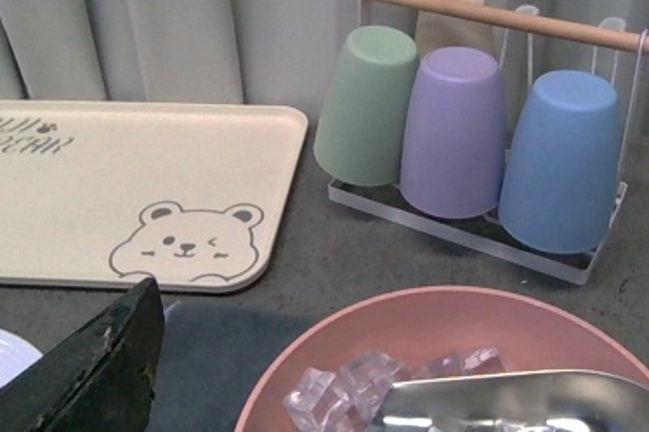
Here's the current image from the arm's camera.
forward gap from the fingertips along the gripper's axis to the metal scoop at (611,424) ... 12.0 centimeters.
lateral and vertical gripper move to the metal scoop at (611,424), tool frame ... 9.3 centimeters right, 18.4 centimeters down.
